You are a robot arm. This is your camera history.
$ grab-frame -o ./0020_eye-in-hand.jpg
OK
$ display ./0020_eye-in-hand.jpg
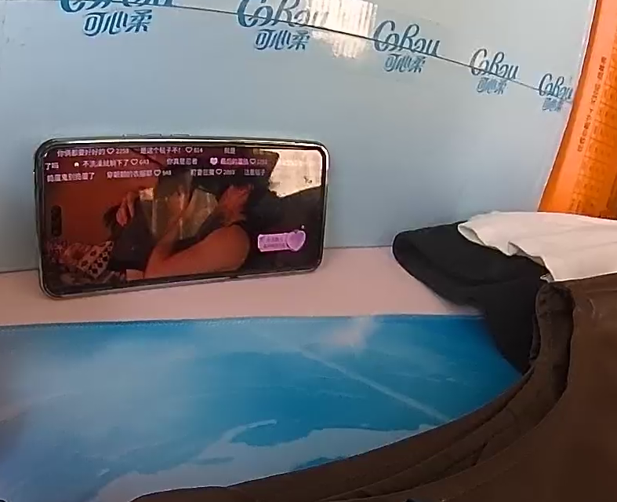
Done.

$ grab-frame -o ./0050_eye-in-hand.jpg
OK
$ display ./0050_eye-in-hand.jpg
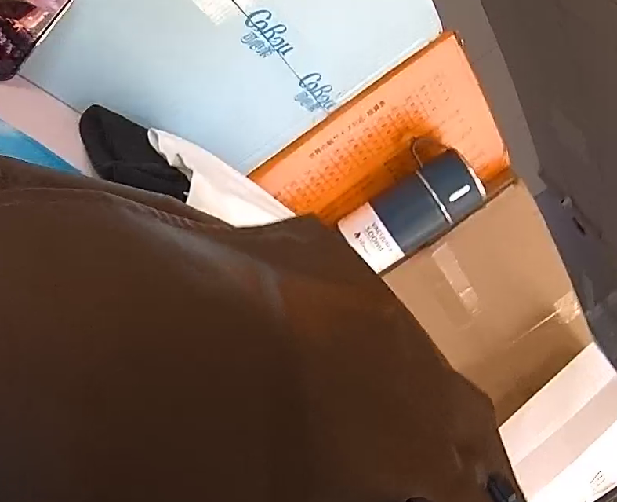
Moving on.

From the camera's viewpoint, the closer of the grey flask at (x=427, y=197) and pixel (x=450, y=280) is the grey flask at (x=427, y=197).
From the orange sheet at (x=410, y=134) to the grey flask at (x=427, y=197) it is 7.1 centimeters.
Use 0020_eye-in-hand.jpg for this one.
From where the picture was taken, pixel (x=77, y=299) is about 26.5 centimeters away.
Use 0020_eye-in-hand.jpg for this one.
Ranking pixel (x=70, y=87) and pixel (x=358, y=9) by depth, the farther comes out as pixel (x=358, y=9).
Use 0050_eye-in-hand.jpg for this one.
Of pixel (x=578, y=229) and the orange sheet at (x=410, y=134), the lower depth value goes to the orange sheet at (x=410, y=134).
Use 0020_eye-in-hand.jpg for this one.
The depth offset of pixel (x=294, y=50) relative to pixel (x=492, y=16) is -6.9 centimeters.
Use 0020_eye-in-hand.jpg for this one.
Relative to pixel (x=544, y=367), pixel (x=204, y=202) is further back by 5.1 centimeters.
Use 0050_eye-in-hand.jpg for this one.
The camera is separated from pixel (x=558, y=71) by 415.7 centimeters.
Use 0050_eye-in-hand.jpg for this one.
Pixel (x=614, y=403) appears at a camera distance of 62.4 centimeters.
